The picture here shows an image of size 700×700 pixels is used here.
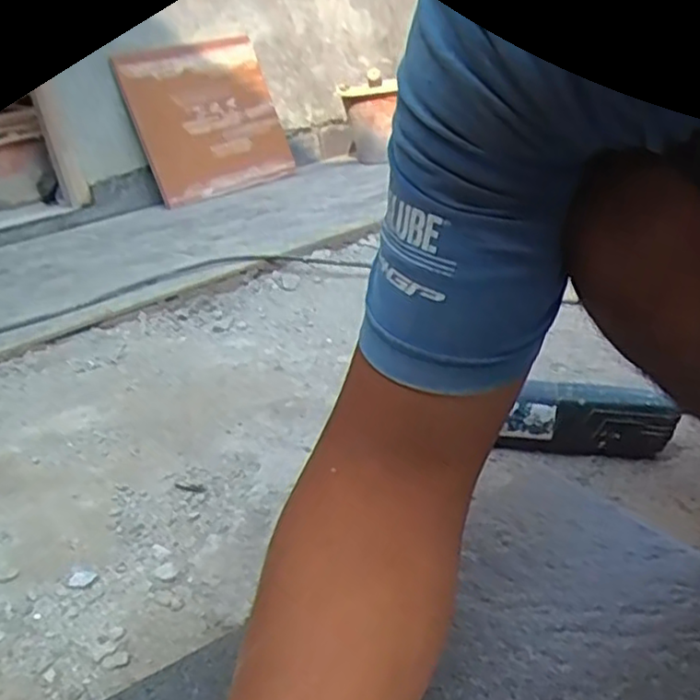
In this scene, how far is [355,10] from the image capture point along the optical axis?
86.82 inches

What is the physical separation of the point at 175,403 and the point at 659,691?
0.58 meters

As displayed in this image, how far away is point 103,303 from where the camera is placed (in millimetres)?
1033

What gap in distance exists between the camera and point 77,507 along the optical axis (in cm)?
63.4

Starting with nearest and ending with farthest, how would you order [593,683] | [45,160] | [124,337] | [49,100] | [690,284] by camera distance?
1. [690,284]
2. [593,683]
3. [124,337]
4. [49,100]
5. [45,160]

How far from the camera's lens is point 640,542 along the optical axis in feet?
1.49

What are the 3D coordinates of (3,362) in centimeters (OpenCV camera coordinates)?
(-44.7, 1.6, 90.4)

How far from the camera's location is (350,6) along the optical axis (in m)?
2.19

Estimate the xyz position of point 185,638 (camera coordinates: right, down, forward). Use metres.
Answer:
(-0.119, 0.209, 0.507)

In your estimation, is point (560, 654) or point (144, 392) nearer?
point (560, 654)

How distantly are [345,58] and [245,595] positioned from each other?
199.3cm

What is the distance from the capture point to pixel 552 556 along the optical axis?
17.77 inches

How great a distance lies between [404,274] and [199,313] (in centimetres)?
75.3

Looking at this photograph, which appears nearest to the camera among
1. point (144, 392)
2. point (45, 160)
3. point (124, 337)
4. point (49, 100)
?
point (144, 392)

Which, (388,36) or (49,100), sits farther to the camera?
(388,36)

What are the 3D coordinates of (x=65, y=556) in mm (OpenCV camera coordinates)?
(-234, 170, 577)

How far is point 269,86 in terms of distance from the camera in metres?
2.02

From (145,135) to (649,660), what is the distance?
63.80 inches

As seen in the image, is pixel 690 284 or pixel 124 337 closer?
pixel 690 284

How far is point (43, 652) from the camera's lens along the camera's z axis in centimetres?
49.4

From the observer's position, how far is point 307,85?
2159 millimetres

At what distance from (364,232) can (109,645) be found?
33.50 inches

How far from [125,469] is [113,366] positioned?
0.24m
